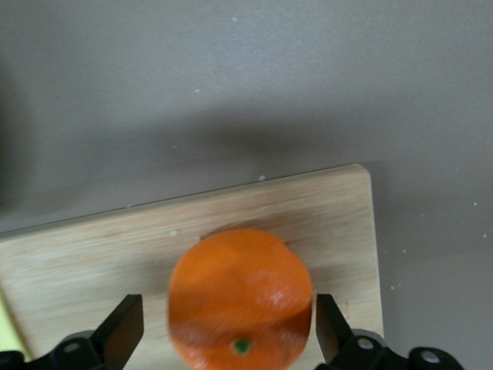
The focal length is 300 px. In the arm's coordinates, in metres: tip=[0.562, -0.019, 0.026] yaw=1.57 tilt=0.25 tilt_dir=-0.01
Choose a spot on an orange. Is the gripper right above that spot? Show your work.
Orange: at (240, 301)
Where the gripper would land: (230, 301)
Gap right in the picture ≈ 0.007 m
Gap up in the picture ≈ 0.027 m
Picture right, in the arm's axes = (cos(yaw), sin(yaw)) = (cos(1.57), sin(1.57)) = (0.001, 1.000)
Picture up, in the arm's axes = (-sin(yaw), cos(yaw)) = (-1.000, 0.001)
Move = gap right × picture right + gap up × picture up = 0.007 × (0.001, 1.000) + 0.027 × (-1.000, 0.001) = (-0.027, 0.007) m
New position = tip + move = (0.562, -0.019) + (-0.027, 0.007) = (0.535, -0.012) m
Length of the move = √((-0.027)² + 0.007²) = 0.028 m
Lined up (within 0.02 m)? 0.028 ≥ 0.02, so no
